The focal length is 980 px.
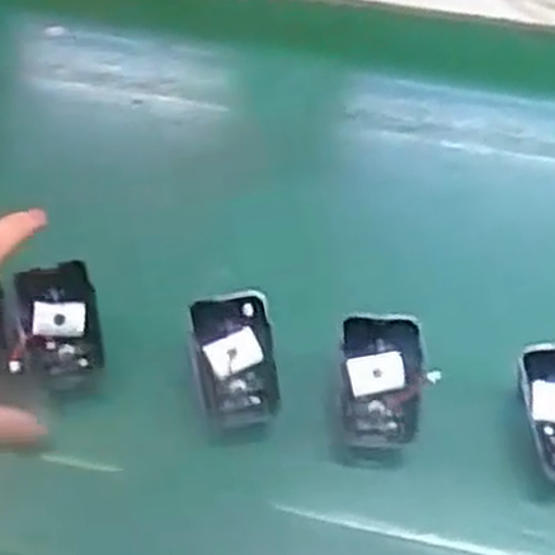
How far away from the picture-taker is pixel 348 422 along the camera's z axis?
526 millimetres

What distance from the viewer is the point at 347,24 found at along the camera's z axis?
0.741m

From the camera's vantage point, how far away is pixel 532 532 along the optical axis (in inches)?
20.00

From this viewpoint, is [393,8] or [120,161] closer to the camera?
[393,8]

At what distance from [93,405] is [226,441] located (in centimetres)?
7.8

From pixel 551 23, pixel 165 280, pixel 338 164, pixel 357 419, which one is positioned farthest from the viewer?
pixel 165 280

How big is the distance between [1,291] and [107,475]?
0.397ft

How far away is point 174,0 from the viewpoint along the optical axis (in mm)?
750

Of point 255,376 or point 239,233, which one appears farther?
point 239,233

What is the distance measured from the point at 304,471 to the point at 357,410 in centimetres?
4.3

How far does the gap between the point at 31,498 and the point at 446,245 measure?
0.409 meters

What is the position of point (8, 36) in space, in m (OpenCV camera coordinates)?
(-0.220, -0.198, 0.785)

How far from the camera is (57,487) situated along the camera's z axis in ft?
1.678

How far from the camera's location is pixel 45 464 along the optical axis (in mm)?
521

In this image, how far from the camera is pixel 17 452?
524 millimetres

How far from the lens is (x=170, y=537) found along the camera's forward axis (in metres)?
0.497

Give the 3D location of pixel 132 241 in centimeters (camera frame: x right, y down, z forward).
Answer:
(-12.9, -3.2, 86.7)

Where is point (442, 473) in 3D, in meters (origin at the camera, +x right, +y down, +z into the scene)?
(0.086, 0.102, 0.521)

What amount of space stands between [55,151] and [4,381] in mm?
339

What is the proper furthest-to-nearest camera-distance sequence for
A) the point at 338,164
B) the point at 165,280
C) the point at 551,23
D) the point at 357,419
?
1. the point at 165,280
2. the point at 338,164
3. the point at 551,23
4. the point at 357,419

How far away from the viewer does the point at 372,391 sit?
20.79 inches

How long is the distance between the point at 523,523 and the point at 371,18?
0.395 metres
